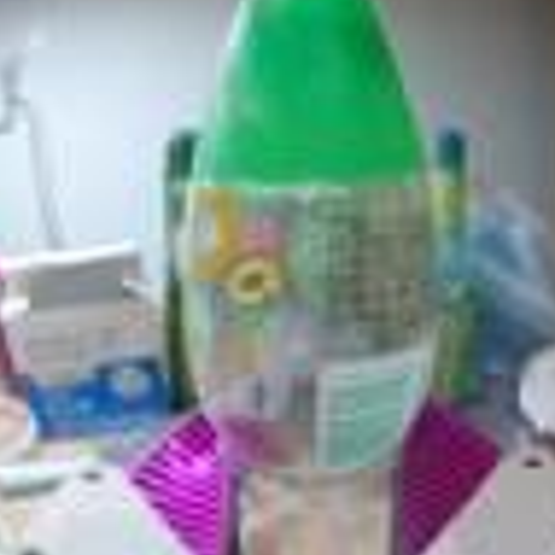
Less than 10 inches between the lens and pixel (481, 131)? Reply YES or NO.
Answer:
NO
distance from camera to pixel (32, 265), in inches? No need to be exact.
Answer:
14 inches
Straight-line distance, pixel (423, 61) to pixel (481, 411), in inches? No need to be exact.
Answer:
15 inches
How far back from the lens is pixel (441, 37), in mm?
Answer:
527 millimeters
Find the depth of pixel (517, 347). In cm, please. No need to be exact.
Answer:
40 centimeters
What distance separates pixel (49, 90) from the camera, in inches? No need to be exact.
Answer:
21 inches
